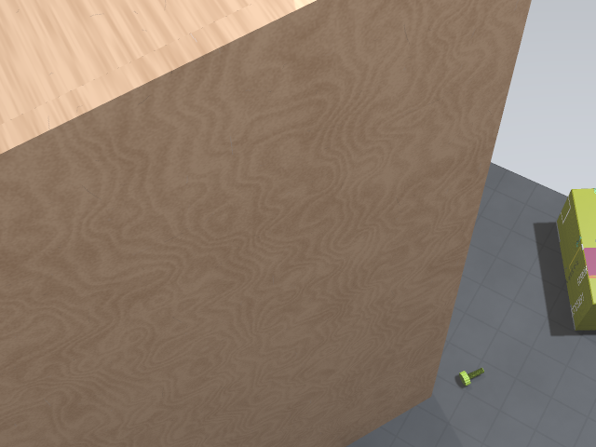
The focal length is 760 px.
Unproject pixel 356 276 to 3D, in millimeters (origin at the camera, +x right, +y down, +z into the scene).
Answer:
(31, 28, 402)

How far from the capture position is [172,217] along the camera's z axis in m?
0.27

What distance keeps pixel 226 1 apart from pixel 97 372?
190 mm

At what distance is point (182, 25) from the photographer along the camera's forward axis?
0.22 meters

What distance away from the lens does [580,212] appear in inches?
30.16

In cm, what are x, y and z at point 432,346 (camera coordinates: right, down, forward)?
(10.8, 9.9, 60.9)

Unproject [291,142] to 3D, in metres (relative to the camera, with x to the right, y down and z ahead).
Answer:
(-0.002, -0.029, 0.269)

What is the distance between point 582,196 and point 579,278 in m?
0.08

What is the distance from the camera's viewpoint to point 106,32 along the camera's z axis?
0.22m

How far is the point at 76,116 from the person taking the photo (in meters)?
0.20

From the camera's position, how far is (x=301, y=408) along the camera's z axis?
0.56 meters

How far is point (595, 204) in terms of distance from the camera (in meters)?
0.77

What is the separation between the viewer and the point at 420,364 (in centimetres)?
63.6

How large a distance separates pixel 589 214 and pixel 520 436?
23.1 cm

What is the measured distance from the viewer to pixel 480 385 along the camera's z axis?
77.3 centimetres
